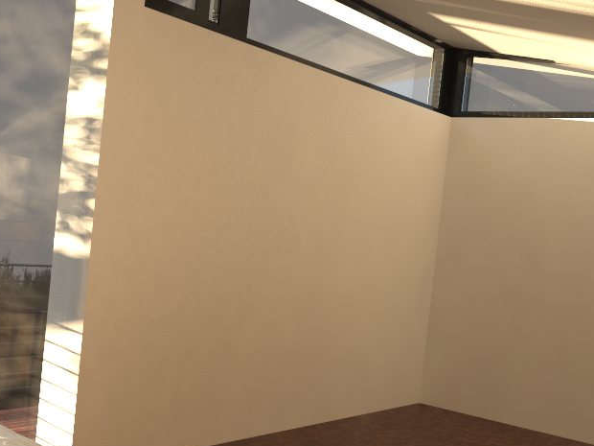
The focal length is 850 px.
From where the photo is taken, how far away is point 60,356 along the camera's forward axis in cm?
343

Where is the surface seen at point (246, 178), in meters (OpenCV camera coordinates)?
(-0.25, -0.22, 4.21)

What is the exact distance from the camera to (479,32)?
515 centimetres

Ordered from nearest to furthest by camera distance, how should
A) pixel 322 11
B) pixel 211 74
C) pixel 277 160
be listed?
pixel 211 74 → pixel 277 160 → pixel 322 11

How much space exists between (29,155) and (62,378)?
92 centimetres

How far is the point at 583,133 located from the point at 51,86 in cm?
337

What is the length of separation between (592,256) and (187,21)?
9.46 ft

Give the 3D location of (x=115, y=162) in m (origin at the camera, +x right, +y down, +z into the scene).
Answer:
(-0.76, -0.25, 3.54)

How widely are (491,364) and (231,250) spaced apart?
2.25 metres

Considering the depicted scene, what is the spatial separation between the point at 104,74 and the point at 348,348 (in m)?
2.35

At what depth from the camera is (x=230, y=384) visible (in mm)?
4234

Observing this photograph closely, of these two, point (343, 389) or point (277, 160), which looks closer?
point (277, 160)

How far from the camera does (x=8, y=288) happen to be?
3.22 metres

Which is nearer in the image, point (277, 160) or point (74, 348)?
point (74, 348)

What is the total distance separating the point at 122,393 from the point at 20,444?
1.91 m

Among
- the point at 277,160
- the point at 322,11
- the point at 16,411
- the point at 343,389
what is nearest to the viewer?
the point at 16,411

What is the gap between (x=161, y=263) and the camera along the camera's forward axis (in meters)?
3.80

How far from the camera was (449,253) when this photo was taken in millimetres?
5774

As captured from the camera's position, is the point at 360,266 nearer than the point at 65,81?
No

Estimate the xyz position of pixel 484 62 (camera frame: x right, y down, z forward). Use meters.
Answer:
(1.27, -1.08, 5.81)

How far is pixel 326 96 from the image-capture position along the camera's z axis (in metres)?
4.68

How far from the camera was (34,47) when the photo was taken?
3.23 m

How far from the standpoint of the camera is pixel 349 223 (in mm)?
4960
